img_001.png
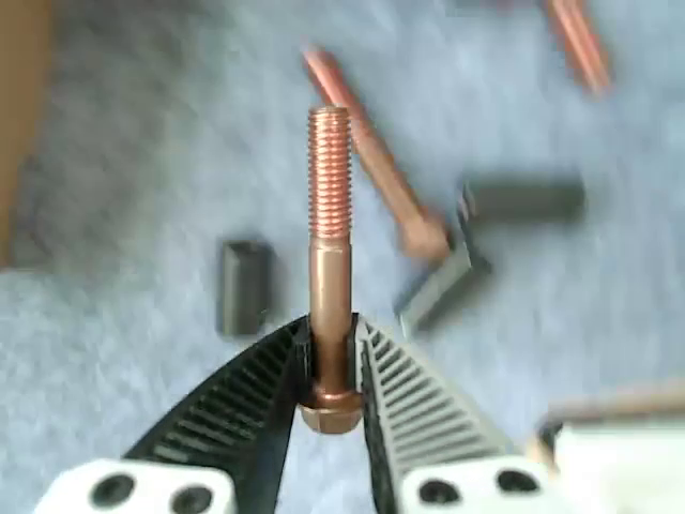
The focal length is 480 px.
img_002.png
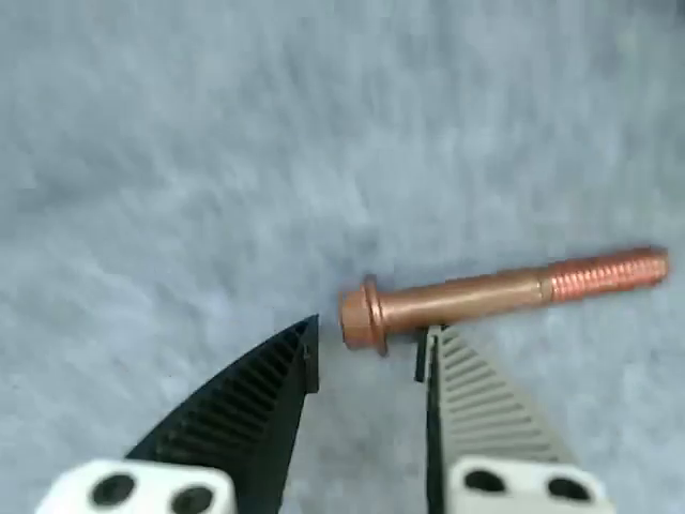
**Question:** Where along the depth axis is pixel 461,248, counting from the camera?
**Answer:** Maybe 0.114m.

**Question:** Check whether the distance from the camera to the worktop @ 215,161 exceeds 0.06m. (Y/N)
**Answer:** Y

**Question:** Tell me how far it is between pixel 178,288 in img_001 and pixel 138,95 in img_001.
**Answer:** roughly 0.068m

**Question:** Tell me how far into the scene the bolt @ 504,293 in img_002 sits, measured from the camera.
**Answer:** Somewhere near 0.115m.

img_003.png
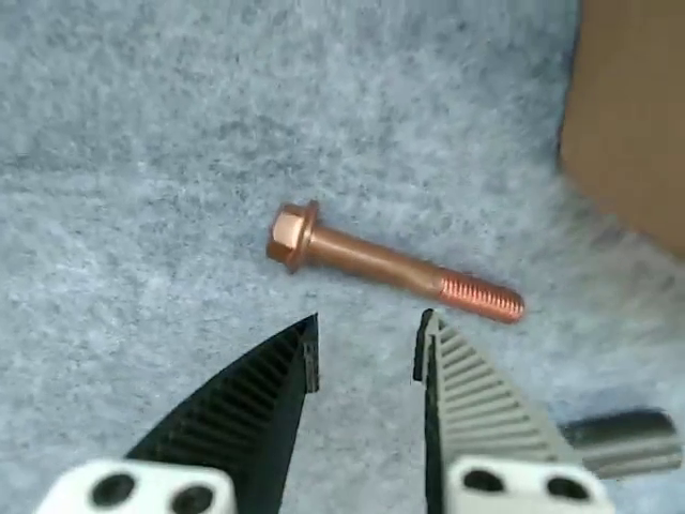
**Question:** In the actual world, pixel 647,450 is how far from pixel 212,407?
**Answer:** They're about 0.132m apart.

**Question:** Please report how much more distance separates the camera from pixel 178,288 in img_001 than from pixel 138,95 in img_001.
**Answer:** 0.024m behind.

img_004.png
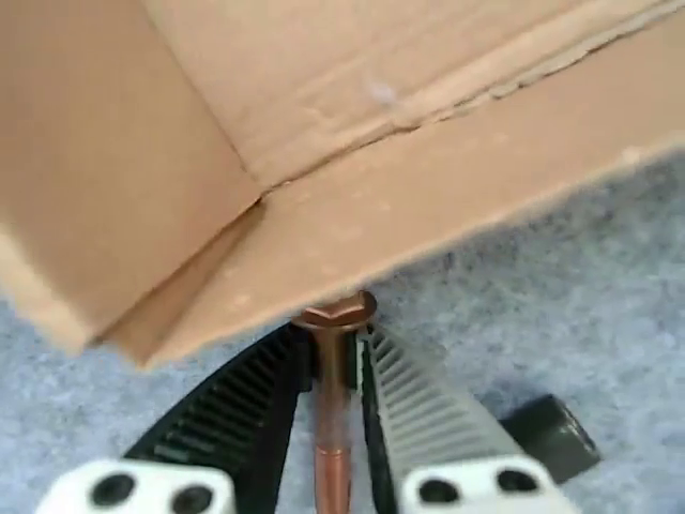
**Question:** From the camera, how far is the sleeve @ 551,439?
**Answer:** About 0.112m from the camera.

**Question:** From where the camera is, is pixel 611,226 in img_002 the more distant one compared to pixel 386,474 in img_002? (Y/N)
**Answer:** N

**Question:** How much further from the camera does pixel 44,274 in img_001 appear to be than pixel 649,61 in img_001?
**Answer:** Approximately 0.037m.

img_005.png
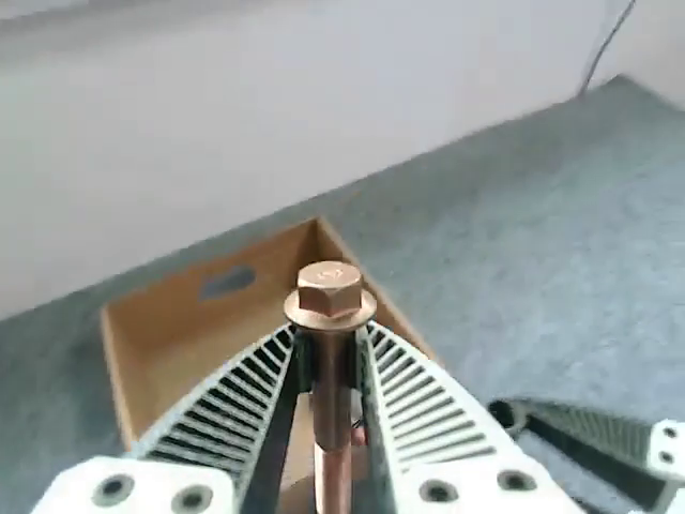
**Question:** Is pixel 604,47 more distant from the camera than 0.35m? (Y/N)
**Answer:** Y

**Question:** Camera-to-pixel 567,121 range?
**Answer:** 0.711m from the camera.

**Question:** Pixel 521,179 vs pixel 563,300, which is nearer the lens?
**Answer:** Pixel 563,300, by the look of it.

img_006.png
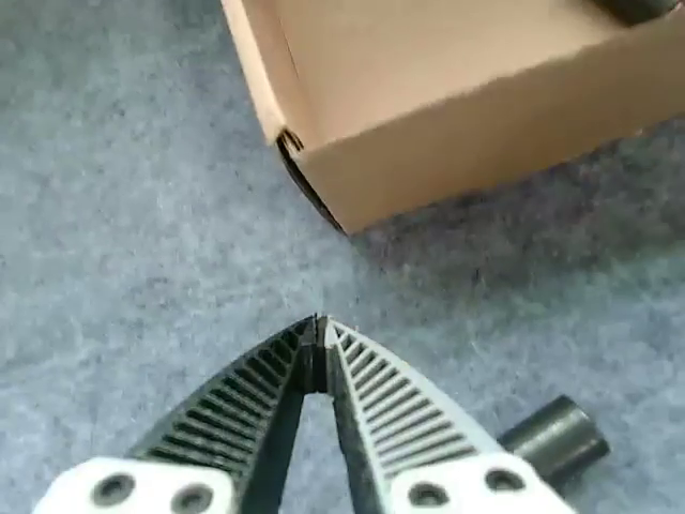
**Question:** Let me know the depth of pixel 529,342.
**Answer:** Somewhere near 0.148m.

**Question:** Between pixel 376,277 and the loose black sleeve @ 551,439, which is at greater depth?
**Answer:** I'd go with pixel 376,277.

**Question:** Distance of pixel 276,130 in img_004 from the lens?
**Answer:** I'd estimate 0.104m.

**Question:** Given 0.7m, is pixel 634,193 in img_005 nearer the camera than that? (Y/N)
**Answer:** Y

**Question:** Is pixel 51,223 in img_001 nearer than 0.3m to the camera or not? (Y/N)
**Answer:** Y

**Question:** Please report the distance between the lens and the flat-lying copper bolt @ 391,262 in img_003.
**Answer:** 0.130m.

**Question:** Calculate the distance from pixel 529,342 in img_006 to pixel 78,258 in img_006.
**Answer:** The distance is about 0.176m.

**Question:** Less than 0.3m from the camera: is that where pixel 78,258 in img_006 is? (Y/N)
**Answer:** Y

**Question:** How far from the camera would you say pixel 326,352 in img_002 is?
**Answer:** 0.127m, roughly.

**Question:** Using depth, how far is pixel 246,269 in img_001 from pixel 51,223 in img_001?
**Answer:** ~0.074m

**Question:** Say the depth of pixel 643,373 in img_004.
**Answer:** The camera is 0.116m from pixel 643,373 in img_004.

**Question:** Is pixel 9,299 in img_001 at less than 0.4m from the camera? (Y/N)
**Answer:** Y

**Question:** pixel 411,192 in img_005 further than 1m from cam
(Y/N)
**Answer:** N

